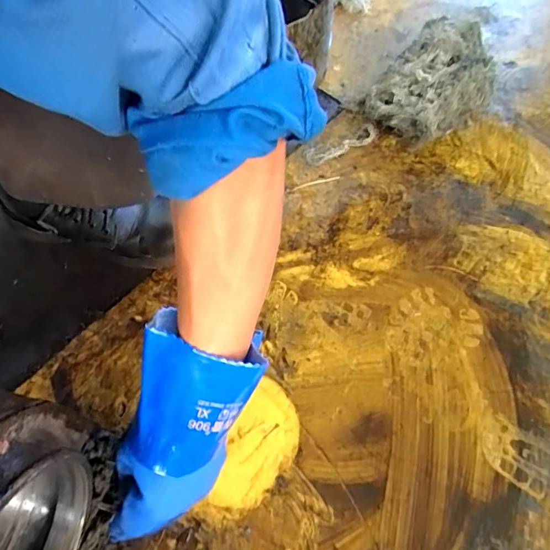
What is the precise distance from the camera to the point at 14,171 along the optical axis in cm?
46.2

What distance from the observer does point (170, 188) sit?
0.260 m

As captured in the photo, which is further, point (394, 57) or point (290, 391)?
point (394, 57)

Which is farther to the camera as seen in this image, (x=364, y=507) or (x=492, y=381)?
(x=492, y=381)

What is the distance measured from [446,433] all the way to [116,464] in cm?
37.2

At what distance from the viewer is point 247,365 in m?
0.314

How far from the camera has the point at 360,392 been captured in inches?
20.53

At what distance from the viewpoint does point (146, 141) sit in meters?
0.245

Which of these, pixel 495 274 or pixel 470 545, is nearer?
pixel 470 545

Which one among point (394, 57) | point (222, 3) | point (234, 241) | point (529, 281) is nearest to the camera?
point (222, 3)

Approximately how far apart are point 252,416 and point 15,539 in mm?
254

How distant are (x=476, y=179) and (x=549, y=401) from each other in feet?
1.100

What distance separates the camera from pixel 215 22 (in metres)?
0.192

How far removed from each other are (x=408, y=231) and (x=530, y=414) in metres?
0.283

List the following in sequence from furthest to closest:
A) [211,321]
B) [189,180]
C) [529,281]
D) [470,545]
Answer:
1. [529,281]
2. [470,545]
3. [211,321]
4. [189,180]

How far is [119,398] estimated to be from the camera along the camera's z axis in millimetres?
523

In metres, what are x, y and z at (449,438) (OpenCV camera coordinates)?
(0.209, 0.196, 0.499)

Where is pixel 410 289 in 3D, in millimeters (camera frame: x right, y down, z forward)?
(186, 19, 576)

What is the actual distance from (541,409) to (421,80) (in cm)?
50.4

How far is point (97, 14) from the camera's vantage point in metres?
0.168

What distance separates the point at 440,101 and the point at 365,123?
0.115m

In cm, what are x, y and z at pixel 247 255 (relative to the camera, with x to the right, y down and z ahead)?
(-1.8, -1.3, 27.9)

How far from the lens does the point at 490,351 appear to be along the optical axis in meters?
0.543
